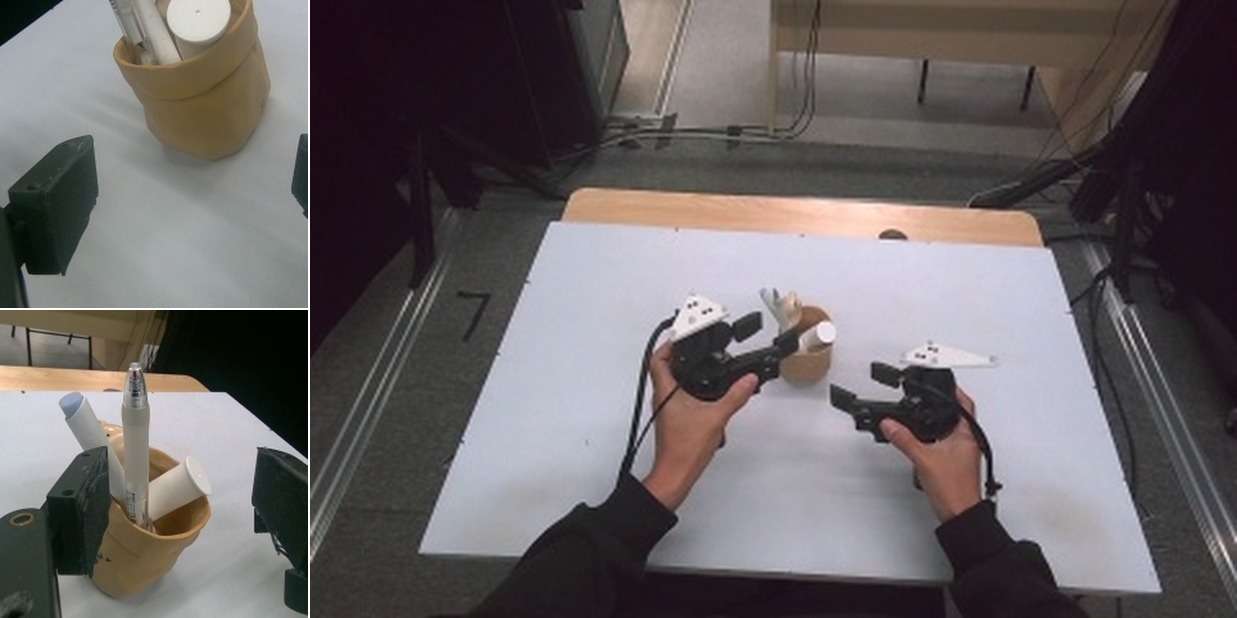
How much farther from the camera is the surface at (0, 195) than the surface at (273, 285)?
0.108 metres
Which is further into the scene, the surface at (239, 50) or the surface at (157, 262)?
the surface at (157, 262)
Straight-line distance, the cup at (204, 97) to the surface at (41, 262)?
0.098 metres
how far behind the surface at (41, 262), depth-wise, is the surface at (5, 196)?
0.154 metres
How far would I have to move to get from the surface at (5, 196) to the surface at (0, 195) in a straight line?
0.006 metres
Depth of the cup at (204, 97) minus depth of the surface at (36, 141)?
-0.125 metres
